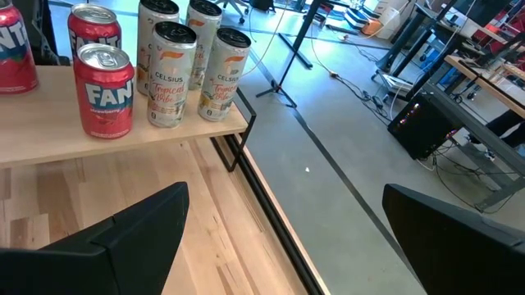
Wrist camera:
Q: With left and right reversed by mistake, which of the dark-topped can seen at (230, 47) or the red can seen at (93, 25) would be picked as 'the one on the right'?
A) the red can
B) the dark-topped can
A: A)
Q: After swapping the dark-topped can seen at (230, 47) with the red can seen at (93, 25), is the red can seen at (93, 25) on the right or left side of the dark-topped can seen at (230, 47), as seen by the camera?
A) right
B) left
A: A)
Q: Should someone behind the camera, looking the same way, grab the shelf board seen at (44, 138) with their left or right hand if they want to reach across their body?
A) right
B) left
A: A)
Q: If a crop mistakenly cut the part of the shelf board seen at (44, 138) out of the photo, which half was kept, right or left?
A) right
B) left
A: A)
